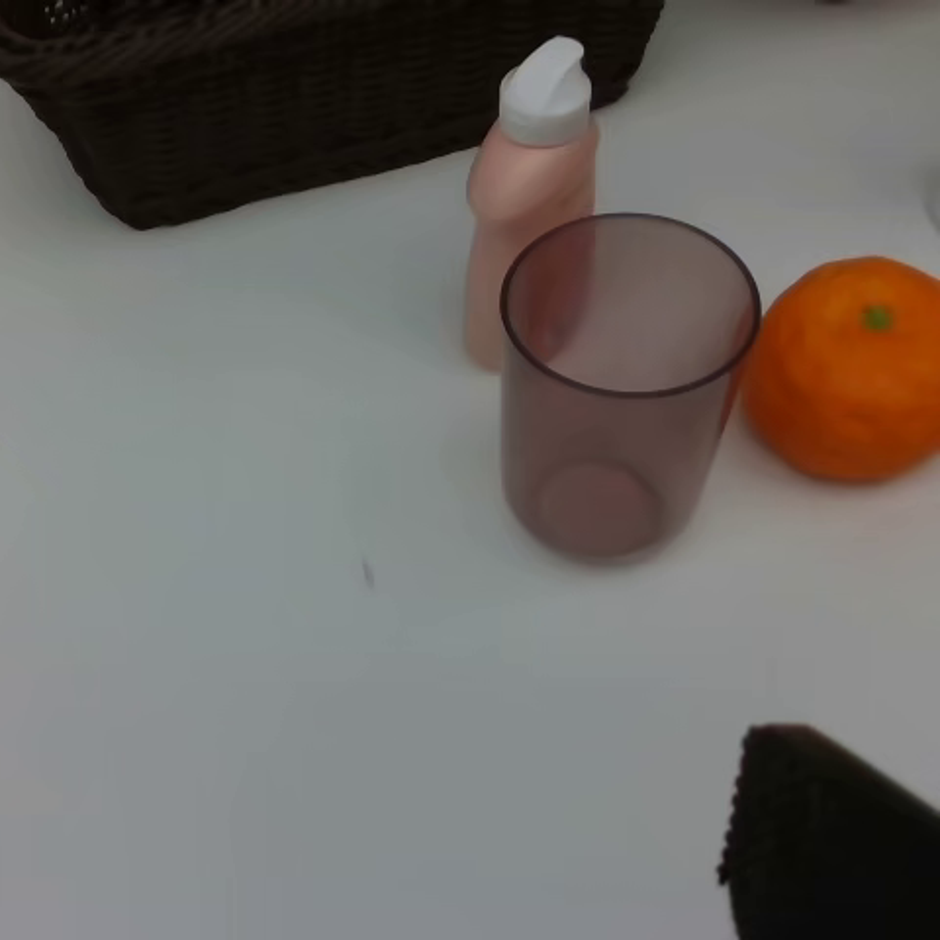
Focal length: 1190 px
What width must the gripper clear to close on the thin cup?
Options: 6.5 cm | 3.4 cm
6.5 cm
Measure longest side of the thin cup.
Options: 10.9 cm | 6.3 cm | 3.6 cm | 2.1 cm
10.9 cm
How long would a straight line from the pink bottle located at (533,177) to the orange located at (843,373) be?
Options: 22.8 cm | 11.6 cm
11.6 cm
